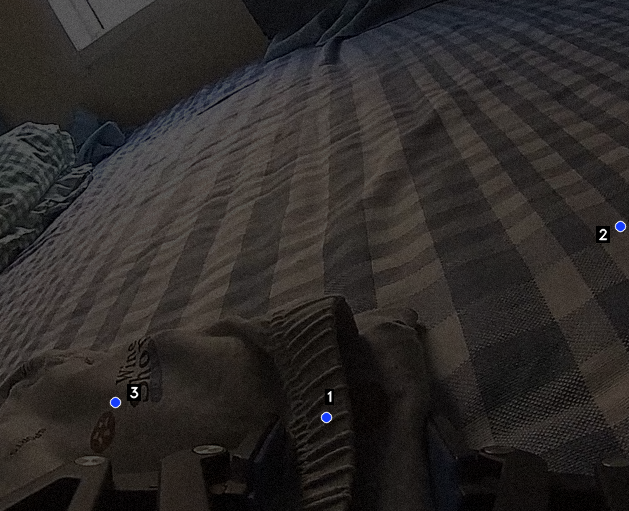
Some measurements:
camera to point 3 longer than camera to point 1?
yes
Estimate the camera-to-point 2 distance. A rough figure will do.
From the viewpoint of this photo, point 2 is 19 cm away.
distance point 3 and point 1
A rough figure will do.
Point 1 lies at a distance from point 3 of about 10 cm.
